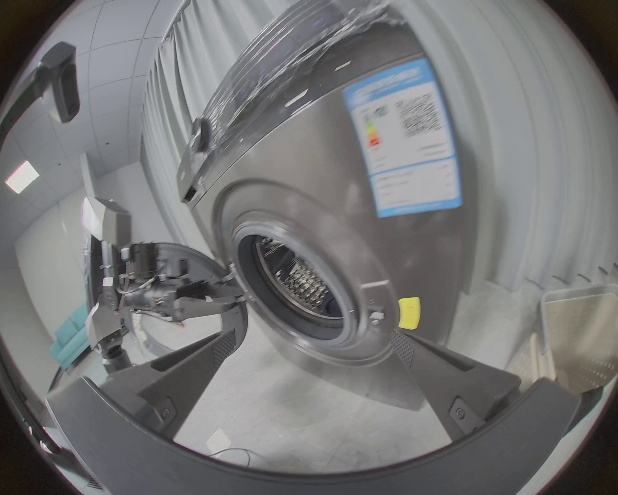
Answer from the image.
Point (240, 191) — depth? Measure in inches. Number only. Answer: 9.8
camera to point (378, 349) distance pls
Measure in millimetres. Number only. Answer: 254
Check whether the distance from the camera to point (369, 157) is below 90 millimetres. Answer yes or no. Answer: No.
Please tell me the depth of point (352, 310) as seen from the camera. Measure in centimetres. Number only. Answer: 23.3
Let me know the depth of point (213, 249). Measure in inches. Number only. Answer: 17.6
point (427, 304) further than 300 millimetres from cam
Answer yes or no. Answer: No.
